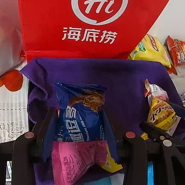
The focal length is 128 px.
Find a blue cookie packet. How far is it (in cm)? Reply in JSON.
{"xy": [81, 117], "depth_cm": 10.6}
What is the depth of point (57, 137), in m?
0.107
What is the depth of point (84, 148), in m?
0.129
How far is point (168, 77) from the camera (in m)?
0.283
